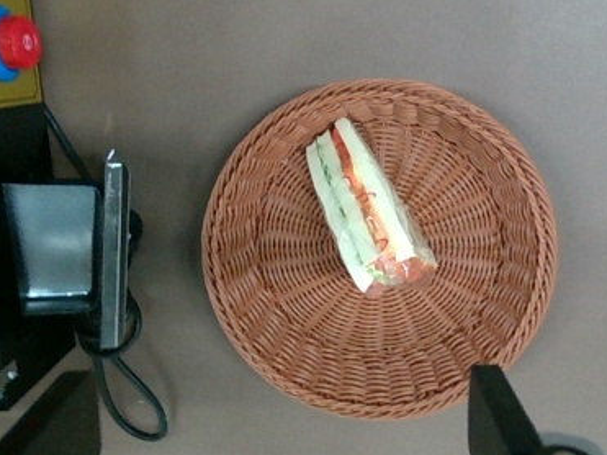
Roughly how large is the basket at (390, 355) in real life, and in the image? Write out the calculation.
Physical size ≈ 29.0 cm
Opposite edges: (203, 249), (555, 249)
Size in the image = 555 − 203 = 352 px
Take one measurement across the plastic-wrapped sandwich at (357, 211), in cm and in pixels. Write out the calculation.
Physical size ≈ 5.4 cm
Opposite edges: (330, 227), (393, 192)
Size in the image = √((393 − 330)² + (227 − 192)²) = 72 px
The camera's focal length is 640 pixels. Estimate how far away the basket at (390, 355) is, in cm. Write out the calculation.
Depth = focal length × physical size ÷ size in the image = 640 × 29.0 ÷ 352 = 52.7 cm
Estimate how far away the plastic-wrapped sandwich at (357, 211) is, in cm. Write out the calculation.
Depth = focal length × physical size ÷ size in the image = 640 × 5.4 ÷ 72 = 48.0 cm
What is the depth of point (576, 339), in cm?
59.0
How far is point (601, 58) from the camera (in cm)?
54.6
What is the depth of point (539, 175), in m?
0.508
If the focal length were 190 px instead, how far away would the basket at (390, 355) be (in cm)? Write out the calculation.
Depth = focal length × physical size ÷ size in the image = 190 × 29.0 ÷ 352 = 15.7 cm
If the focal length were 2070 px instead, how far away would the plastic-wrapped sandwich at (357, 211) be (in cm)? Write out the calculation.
Depth = focal length × physical size ÷ size in the image = 2070 × 5.4 ÷ 72 = 155.2 cm
